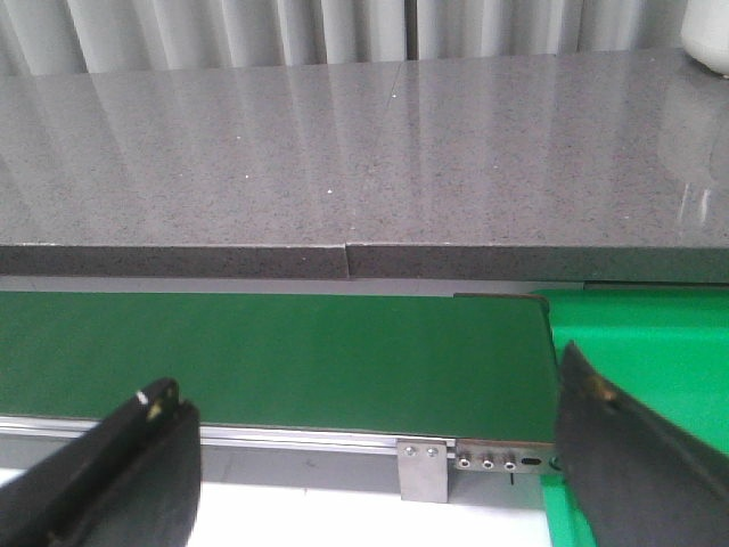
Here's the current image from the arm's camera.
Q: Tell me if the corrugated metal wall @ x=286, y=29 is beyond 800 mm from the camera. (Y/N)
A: Y
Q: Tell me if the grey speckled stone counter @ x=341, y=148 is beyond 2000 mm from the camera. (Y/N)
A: N
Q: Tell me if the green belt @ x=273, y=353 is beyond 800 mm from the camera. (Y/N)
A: N
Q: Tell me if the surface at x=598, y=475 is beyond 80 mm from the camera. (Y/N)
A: Y
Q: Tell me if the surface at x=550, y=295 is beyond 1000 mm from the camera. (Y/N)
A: N
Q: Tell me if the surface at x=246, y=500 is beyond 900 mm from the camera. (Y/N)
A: N
